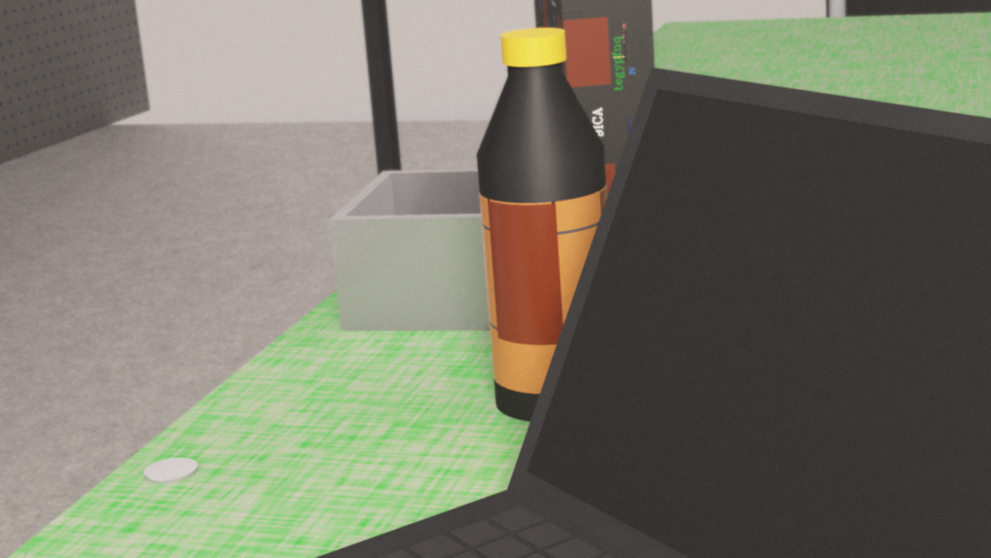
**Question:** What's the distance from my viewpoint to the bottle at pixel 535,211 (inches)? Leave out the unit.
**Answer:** 28.5

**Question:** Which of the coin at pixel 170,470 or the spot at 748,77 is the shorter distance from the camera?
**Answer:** coin at pixel 170,470

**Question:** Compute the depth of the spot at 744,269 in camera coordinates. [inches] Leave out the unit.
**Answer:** 23.0

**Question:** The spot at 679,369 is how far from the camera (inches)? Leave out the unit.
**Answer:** 23.5

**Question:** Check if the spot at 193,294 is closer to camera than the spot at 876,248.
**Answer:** No.

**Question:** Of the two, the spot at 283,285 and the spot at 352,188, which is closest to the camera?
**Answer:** spot at 283,285

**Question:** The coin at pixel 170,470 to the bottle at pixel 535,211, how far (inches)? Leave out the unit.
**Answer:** 8.2

